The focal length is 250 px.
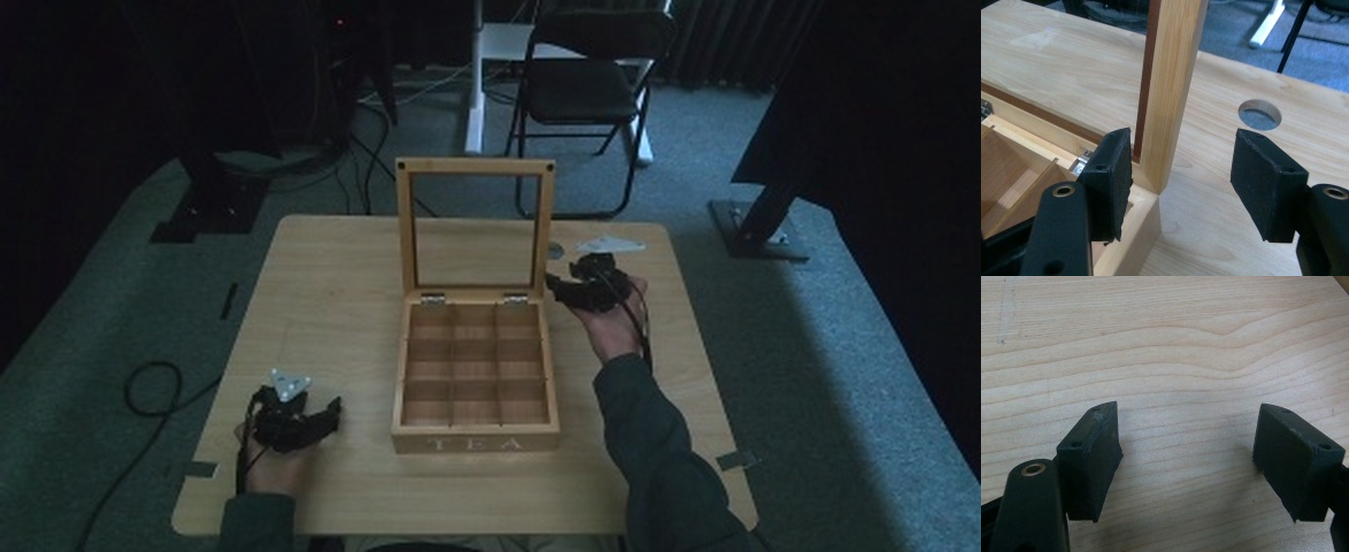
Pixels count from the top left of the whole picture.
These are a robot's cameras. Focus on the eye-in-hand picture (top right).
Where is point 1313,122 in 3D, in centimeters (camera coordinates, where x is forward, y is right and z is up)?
(29.2, 17.2, 1.8)

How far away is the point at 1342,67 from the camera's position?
128.6 centimetres

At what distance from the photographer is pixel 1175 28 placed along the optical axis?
115 millimetres

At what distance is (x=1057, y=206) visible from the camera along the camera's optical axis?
0.200 ft

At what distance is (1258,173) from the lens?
3.21 inches

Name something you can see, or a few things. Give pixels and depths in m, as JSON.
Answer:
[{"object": "table", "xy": [1259, 114], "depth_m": 0.313}]

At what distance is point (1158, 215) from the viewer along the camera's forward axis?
0.617 ft

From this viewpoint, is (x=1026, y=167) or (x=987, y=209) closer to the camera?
(x=987, y=209)

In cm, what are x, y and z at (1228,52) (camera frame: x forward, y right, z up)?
(138.9, 35.2, 47.4)

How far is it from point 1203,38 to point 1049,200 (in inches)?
61.49

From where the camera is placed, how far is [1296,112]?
30.2cm

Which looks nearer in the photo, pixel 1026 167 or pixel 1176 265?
pixel 1176 265

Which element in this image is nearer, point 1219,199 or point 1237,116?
point 1219,199

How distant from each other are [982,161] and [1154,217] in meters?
0.151

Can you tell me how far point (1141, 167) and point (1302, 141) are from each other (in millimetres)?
203

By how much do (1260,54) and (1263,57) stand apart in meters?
0.024

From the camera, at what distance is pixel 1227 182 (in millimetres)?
248

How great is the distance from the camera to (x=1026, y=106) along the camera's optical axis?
19.3 centimetres
